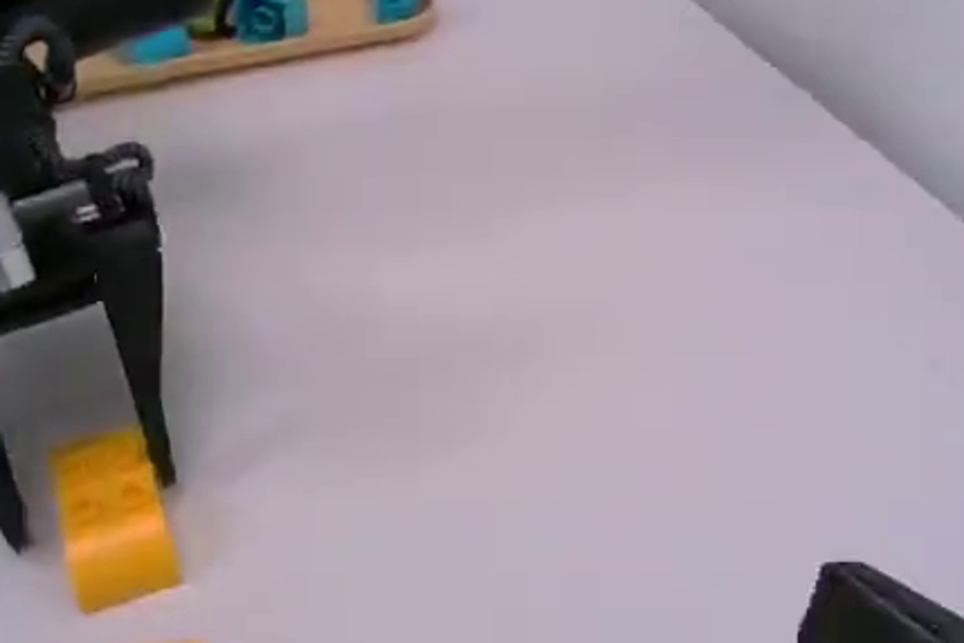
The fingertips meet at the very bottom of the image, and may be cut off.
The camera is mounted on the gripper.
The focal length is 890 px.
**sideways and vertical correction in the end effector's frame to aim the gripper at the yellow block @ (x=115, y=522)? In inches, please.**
It's 3.4in to the left and 4.4in down in the gripper's frame.

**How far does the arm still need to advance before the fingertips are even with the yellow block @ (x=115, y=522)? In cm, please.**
Estimated 14.5cm.

